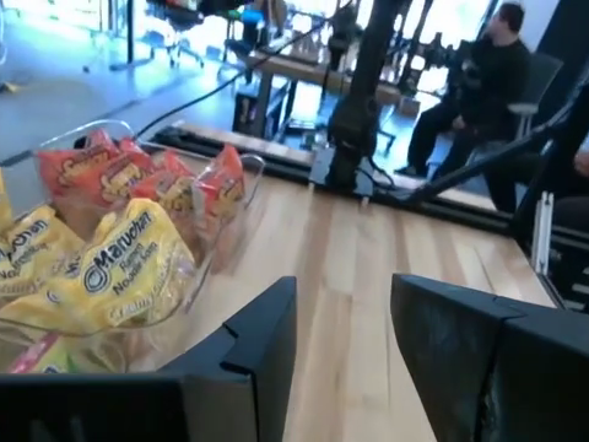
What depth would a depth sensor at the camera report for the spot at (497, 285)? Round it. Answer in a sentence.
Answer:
The spot at (497, 285) is at a depth of 62 cm.
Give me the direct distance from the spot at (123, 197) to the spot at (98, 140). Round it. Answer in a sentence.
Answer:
A straight line from the spot at (123, 197) to the spot at (98, 140) would be 9 cm long.
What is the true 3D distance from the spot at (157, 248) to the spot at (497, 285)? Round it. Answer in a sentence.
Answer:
The straight-line distance between the spot at (157, 248) and the spot at (497, 285) is 52 cm.
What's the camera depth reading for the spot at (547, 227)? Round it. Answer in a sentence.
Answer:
Judging by eye, the spot at (547, 227) is 72 cm from the camera.
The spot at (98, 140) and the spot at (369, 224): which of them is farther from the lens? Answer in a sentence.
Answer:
Between the spot at (98, 140) and the spot at (369, 224), the one lying at greater depth is the spot at (369, 224).
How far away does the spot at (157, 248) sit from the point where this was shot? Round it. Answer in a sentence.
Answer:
The camera is separated from the spot at (157, 248) by 38 cm.
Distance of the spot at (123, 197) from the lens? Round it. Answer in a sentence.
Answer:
The estimated depth of the spot at (123, 197) from the camera is 52 cm.
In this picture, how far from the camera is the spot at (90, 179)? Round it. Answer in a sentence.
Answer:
From where the picture was taken, the spot at (90, 179) is about 50 cm away.
